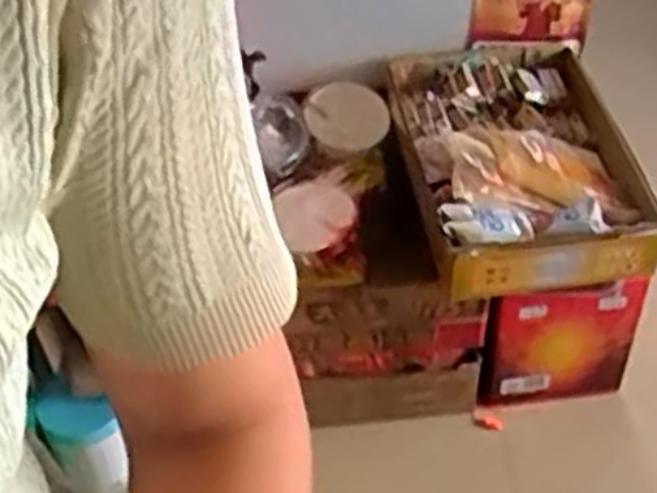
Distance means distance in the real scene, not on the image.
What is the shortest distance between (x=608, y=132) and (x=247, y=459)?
1265 millimetres

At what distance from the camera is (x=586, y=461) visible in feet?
5.545

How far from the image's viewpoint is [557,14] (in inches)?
62.67

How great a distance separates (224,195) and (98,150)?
58 mm

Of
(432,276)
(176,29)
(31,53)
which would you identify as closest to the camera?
(31,53)

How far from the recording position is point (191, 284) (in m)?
0.340

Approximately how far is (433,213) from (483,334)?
0.860 ft

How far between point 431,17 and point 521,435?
708mm

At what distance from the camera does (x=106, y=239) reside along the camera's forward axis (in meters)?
0.314

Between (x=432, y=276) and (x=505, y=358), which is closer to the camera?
(x=432, y=276)

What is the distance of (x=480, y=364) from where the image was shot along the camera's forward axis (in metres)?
1.666

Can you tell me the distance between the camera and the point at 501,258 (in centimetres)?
135.2

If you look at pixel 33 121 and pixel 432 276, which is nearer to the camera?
pixel 33 121

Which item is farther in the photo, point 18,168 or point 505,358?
point 505,358

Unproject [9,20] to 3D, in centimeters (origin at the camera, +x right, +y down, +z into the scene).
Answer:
(-7.1, -5.0, 23.5)

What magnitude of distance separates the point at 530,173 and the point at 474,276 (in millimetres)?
172

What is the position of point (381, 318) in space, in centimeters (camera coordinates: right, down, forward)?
(8.0, 10.7, 152.6)

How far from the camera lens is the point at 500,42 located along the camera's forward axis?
162.9 cm

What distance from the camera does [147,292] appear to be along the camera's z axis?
0.334 metres

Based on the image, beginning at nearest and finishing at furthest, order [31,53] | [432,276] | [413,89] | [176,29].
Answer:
[31,53]
[176,29]
[432,276]
[413,89]

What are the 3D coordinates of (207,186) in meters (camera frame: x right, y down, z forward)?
(-0.038, -0.019, 0.327)

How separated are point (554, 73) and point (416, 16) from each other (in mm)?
238

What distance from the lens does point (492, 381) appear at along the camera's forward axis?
1695 mm
